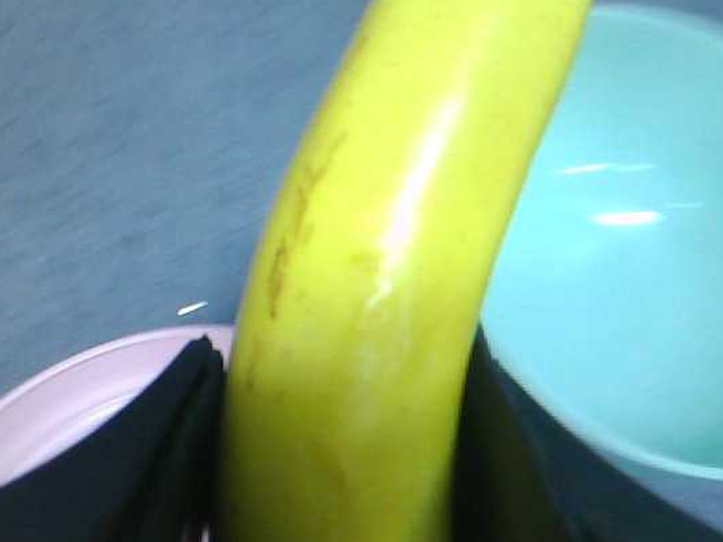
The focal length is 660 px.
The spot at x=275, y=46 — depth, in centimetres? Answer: About 38 cm
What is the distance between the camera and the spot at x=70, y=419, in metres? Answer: About 0.25 m
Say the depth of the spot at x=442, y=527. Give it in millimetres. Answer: About 106 mm
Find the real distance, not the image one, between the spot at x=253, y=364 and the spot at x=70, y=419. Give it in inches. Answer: About 7 in
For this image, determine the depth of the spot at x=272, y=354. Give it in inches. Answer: About 4 in
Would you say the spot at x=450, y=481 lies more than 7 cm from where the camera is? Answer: Yes
